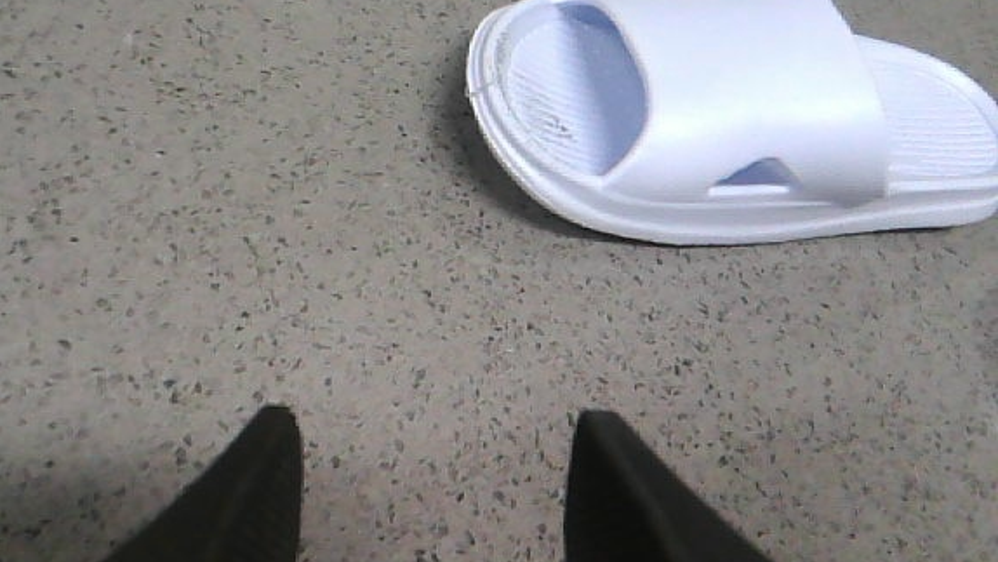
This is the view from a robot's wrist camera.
| TCP centering move for the slipper located at <717, 110> | Right by 84 mm, up by 14 mm |
| the slipper located at <717, 110> along-axis distance ahead of gripper | 152 mm |
